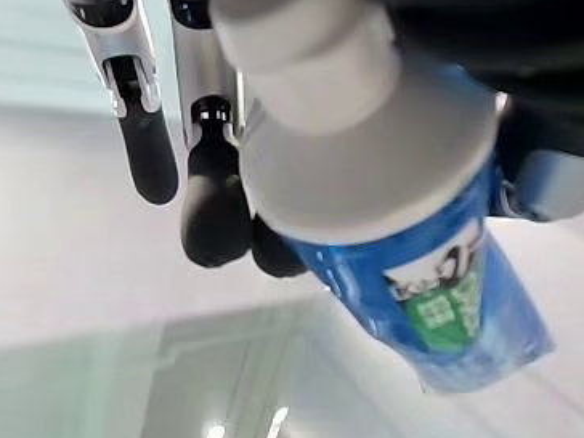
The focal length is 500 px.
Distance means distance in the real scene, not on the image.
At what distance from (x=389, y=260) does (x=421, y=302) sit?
15 millimetres

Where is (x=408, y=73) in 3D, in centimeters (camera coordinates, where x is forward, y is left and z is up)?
(8.2, -1.9, 2.4)

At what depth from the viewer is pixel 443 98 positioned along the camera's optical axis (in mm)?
81

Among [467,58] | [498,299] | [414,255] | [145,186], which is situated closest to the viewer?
[467,58]

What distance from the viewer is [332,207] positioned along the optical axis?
88 mm

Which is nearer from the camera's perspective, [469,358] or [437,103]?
[437,103]

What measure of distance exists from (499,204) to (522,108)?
2.5 centimetres

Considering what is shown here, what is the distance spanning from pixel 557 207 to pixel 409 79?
49 millimetres

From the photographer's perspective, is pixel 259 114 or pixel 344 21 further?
pixel 259 114

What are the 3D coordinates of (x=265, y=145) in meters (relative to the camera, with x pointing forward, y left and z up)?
(0.096, 0.005, 0.015)

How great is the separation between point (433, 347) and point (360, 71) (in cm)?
6.3

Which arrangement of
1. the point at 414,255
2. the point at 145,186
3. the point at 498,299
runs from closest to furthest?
the point at 414,255 < the point at 498,299 < the point at 145,186

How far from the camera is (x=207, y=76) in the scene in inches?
5.79

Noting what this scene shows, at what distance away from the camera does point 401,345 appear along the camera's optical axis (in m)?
0.11

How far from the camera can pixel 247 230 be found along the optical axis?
0.462 feet

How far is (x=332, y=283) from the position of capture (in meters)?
0.10

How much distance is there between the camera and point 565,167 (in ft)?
0.31

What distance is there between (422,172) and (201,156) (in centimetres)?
8.8

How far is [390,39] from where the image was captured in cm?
7.6

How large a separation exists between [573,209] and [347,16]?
7.2cm

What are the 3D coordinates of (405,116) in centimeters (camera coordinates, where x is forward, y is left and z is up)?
(8.2, -1.8, 1.7)

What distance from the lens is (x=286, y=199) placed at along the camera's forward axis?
3.71 inches

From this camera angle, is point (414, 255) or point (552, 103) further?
point (414, 255)
